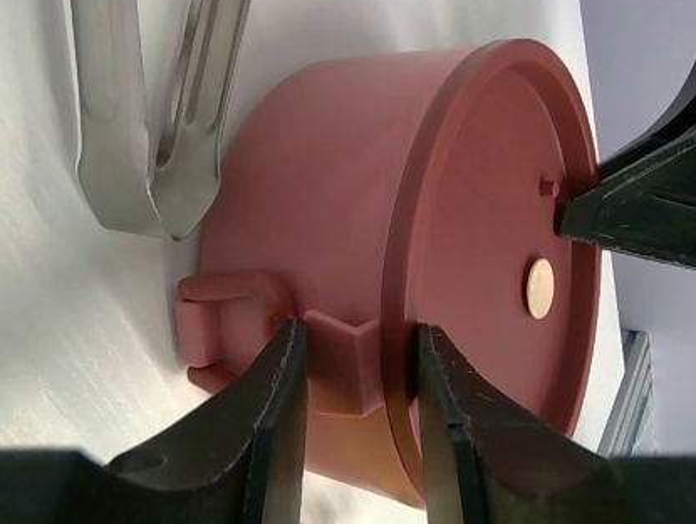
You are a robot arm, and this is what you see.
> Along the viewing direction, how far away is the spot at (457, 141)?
It's 7.1in away.
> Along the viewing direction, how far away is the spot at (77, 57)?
It's 5.6in away.
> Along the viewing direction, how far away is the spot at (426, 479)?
It's 4.6in away.
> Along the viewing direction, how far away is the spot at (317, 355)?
It's 5.5in away.
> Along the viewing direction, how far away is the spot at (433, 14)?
It's 10.6in away.
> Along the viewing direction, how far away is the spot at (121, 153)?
It's 5.8in away.
